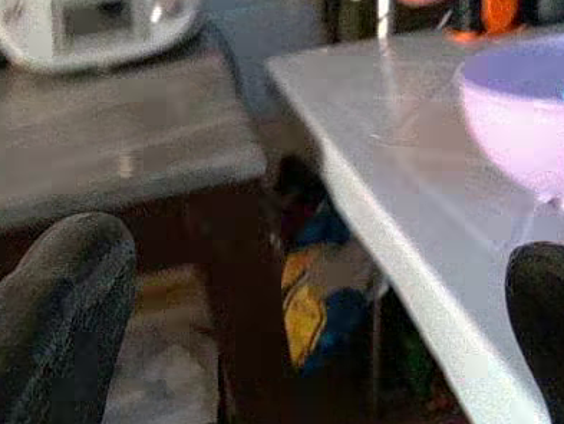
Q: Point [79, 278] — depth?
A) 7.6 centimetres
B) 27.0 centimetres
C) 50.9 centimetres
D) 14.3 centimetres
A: A
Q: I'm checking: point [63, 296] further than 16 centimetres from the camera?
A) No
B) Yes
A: A
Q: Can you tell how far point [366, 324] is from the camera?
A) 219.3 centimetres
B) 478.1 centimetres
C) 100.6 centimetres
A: C
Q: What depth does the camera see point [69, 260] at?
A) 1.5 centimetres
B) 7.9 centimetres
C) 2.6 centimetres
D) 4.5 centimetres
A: B
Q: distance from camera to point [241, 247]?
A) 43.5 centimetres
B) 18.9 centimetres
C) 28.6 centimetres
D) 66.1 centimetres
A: A
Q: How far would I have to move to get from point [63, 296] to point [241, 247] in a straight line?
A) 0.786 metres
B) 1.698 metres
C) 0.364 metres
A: C
